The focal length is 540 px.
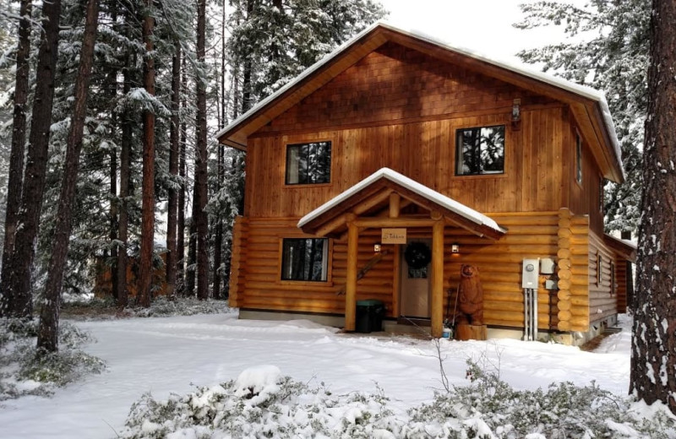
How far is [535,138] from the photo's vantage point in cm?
1168

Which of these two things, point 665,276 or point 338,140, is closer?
point 665,276

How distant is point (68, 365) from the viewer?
6.80 meters

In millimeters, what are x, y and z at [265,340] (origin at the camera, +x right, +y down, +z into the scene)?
(-1418, 2380, 10586)

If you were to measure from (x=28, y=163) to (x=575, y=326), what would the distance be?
429 inches

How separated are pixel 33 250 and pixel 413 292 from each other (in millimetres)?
8157

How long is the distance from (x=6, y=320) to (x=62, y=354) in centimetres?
225

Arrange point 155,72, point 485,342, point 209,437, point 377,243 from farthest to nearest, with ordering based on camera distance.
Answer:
1. point 155,72
2. point 377,243
3. point 485,342
4. point 209,437

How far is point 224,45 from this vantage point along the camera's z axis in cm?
2519

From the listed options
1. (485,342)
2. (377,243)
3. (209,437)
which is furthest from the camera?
(377,243)

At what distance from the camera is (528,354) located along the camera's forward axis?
9.50 m

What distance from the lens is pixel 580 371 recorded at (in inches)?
314

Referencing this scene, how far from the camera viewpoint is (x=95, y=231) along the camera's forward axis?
1741 cm

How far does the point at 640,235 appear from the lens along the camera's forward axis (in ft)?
17.3

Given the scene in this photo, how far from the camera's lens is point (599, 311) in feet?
46.2

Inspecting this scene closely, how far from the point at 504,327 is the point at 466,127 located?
4.60 m

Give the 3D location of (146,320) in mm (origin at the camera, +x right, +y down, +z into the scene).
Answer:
(-4983, 2629, 14039)

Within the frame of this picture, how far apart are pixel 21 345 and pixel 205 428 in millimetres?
4374

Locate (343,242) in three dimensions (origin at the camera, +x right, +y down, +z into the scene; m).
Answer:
(0.14, 0.59, 13.77)

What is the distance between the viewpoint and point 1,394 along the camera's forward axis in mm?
5738

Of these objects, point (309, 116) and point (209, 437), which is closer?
point (209, 437)

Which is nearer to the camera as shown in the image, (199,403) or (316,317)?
(199,403)

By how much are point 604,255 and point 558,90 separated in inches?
287
